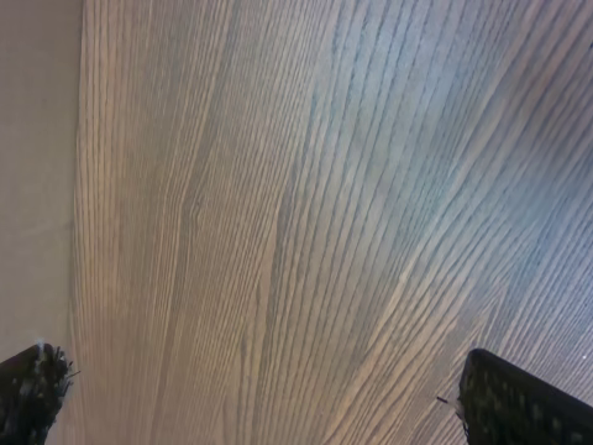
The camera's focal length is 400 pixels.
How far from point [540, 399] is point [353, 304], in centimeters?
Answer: Around 29.8 centimeters.
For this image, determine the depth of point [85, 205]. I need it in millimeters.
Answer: Around 454 millimeters.
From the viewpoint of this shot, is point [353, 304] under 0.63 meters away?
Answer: Yes.
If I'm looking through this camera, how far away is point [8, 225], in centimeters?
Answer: Around 40.0 centimeters.
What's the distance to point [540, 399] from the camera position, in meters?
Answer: Around 0.074 meters.
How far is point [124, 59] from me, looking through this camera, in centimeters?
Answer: Around 37.7 centimeters.
